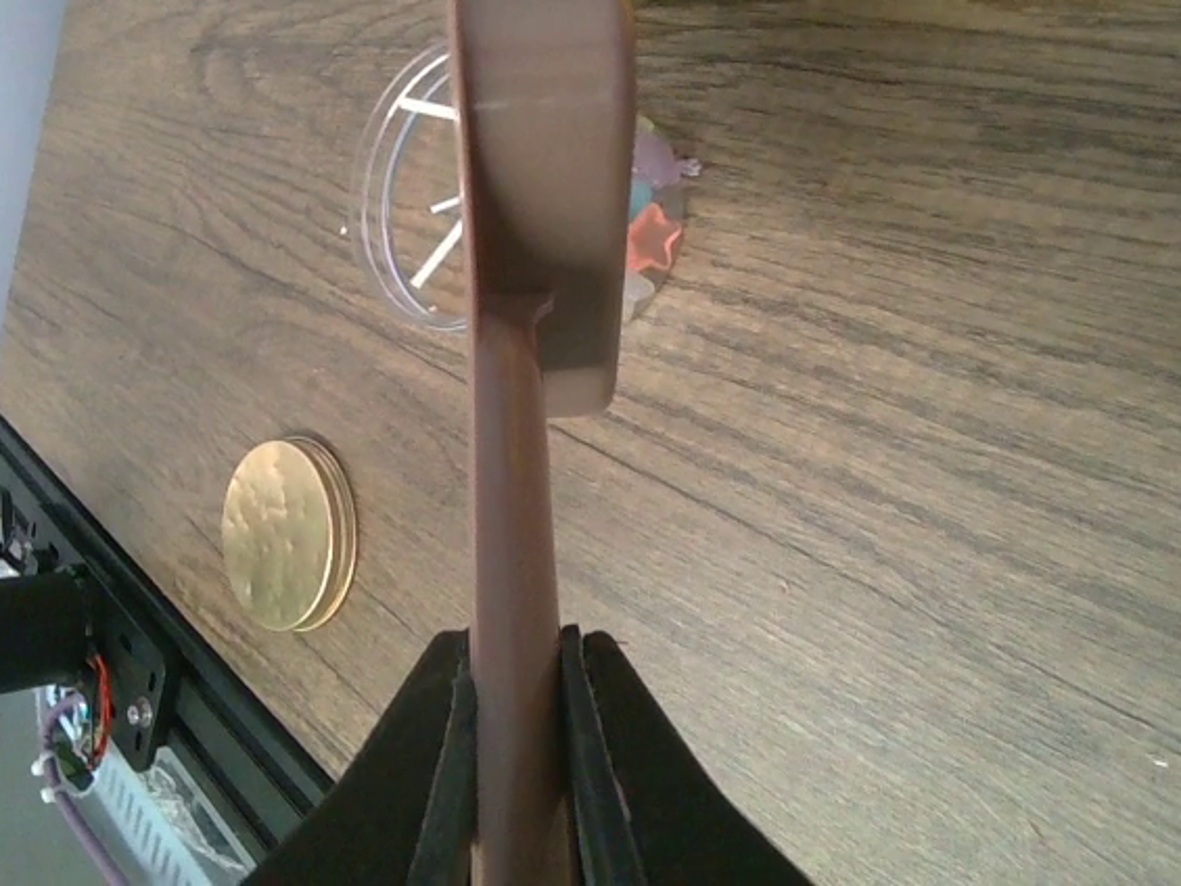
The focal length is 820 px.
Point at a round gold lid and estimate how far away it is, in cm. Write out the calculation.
Position in the image: (287, 529)
Endpoints: (289, 439), (289, 630)
Apparent size = 630 − 439 = 191 px
Real size ≈ 8.0 cm
Depth = focal length × real size ÷ apparent size = 820 × 8.0 ÷ 191 = 34.3 cm
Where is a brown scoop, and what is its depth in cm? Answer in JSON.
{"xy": [538, 9], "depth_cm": 10.0}
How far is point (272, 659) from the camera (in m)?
0.370
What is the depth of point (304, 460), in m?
0.345
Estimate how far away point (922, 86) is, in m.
0.206
